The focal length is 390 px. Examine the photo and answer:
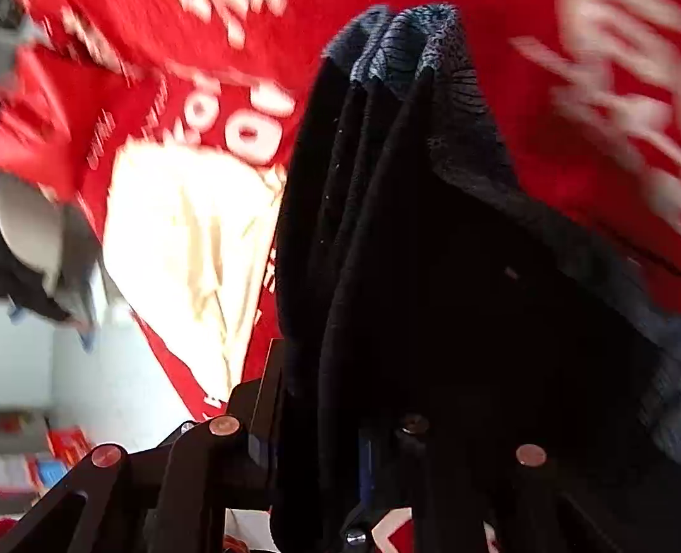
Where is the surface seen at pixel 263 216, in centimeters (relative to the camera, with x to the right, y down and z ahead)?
(-9.2, -7.1, 45.5)

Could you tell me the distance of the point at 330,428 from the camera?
0.283ft

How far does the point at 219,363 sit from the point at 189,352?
0.067 m

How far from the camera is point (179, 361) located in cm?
50.9

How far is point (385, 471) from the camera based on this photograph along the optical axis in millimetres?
75

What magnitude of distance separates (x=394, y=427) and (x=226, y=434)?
3.7 cm

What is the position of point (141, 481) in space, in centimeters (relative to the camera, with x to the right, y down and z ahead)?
(-4.0, 4.3, 6.4)

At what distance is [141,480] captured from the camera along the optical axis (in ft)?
0.211

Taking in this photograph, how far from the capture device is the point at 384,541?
0.923ft

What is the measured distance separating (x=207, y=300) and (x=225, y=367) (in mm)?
94

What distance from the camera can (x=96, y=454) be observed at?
2.50 inches

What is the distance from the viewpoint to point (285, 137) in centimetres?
46.0

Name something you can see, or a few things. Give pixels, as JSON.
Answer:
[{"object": "bluish hem", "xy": [406, 43]}, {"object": "pale cloth", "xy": [192, 233]}, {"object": "pants", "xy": [368, 226]}]

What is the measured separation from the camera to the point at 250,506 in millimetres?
71

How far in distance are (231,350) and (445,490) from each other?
417 mm
